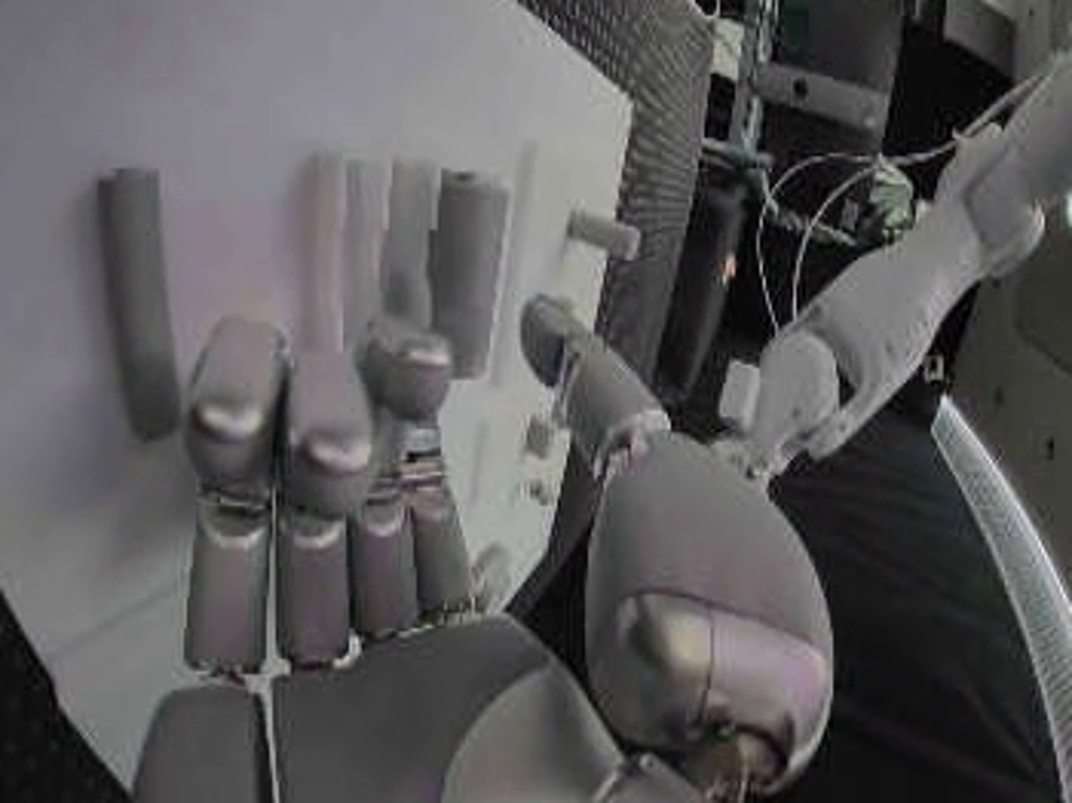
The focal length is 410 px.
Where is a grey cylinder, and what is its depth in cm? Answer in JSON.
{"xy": [467, 243], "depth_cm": 13.5}
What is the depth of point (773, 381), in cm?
33.5
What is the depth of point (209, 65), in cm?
7.6
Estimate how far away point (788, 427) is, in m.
0.323
